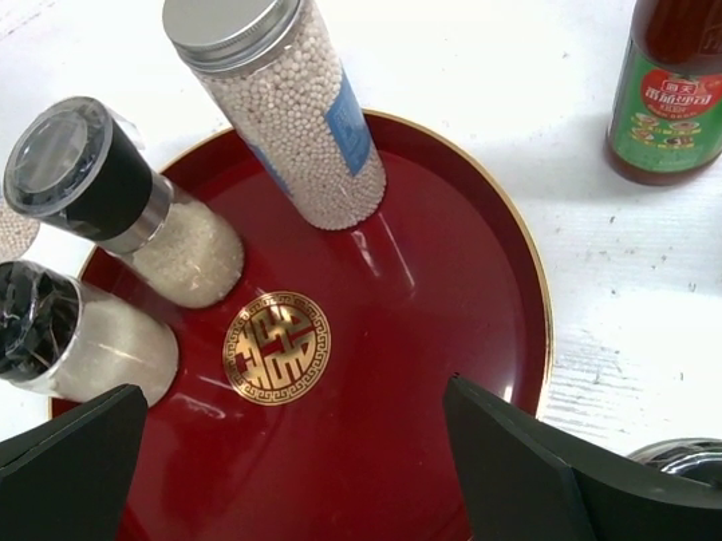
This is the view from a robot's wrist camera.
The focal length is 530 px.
lateral correction for the slim bottle at [42, 331] (m; use signs: + is right)	-0.120
the sauce bottle at [675, 110] forward distance from tips along the approach axis (m)	0.125
the silver-capped jar at [264, 59] distance along gripper axis (m)	0.126
